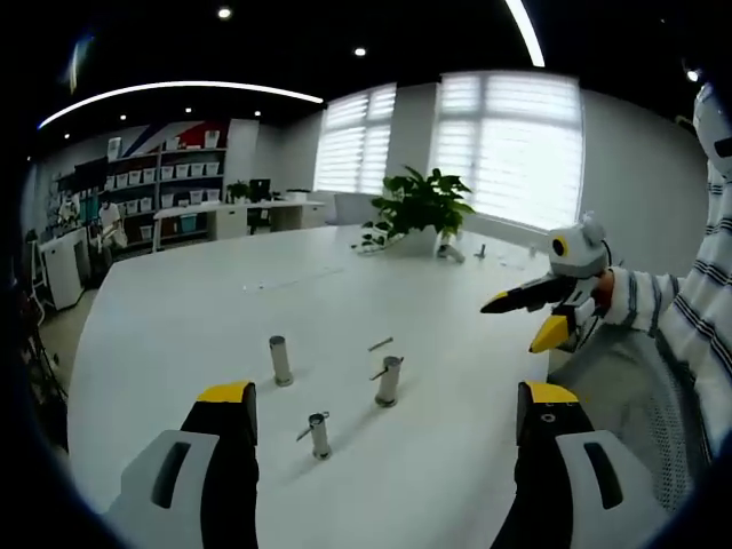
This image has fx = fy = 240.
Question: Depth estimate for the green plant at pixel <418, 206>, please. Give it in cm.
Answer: 91.3

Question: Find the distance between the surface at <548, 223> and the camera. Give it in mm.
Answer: 1922

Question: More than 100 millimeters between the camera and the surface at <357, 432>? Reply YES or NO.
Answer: YES.

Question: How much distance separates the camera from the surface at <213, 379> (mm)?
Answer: 241

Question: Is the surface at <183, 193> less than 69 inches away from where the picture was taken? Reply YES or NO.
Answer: NO.

